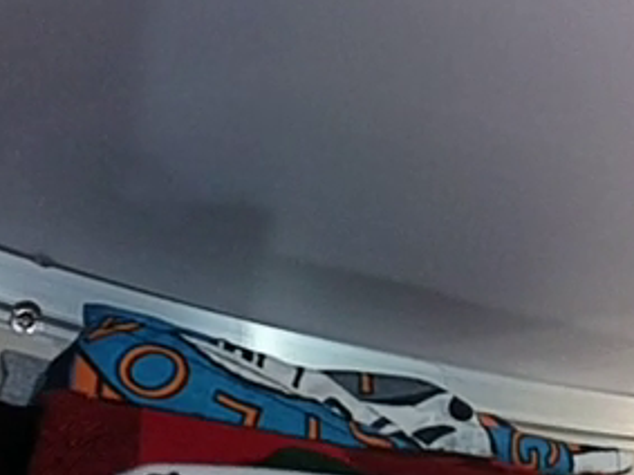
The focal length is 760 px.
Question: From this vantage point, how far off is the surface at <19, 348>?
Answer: 268 millimeters.

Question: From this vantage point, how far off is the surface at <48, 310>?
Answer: 291 millimeters.

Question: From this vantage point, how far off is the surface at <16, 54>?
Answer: 195 millimeters.

